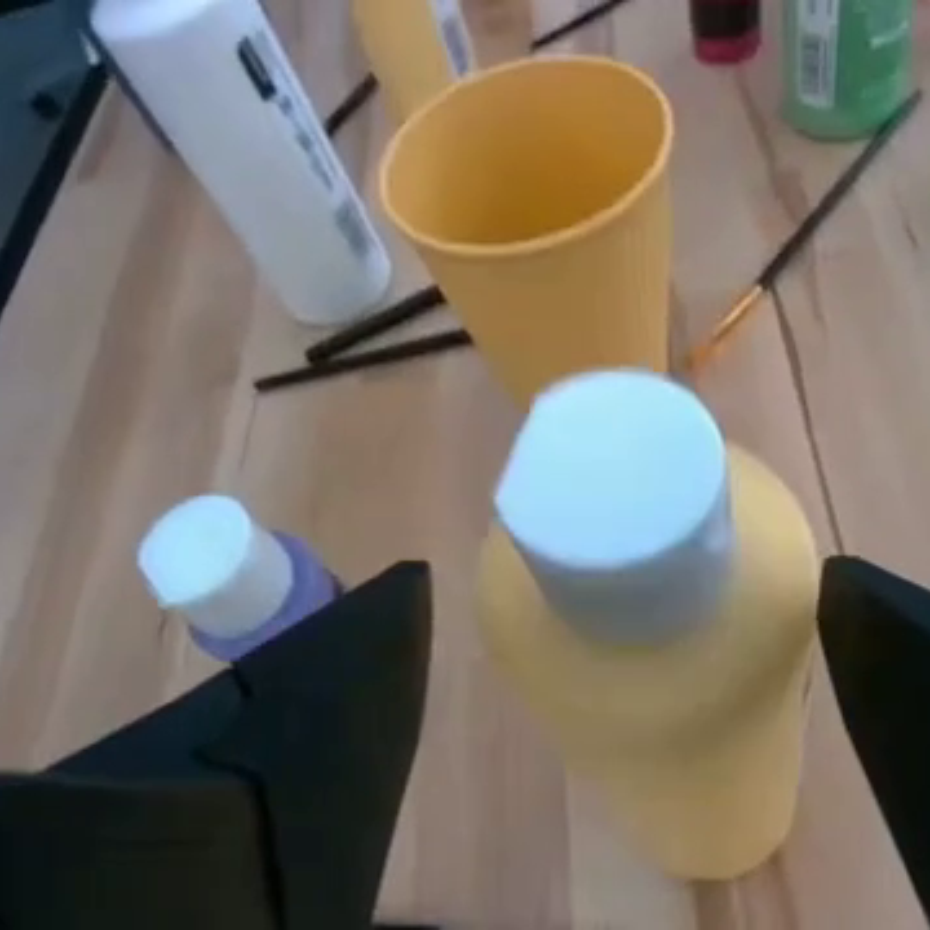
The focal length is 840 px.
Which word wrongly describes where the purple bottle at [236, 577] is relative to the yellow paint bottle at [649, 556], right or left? right
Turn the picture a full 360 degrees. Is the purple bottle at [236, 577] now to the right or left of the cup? left
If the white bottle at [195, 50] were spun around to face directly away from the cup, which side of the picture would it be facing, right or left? left
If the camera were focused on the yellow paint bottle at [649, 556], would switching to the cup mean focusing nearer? no
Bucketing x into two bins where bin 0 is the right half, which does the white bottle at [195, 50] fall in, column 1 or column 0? column 1
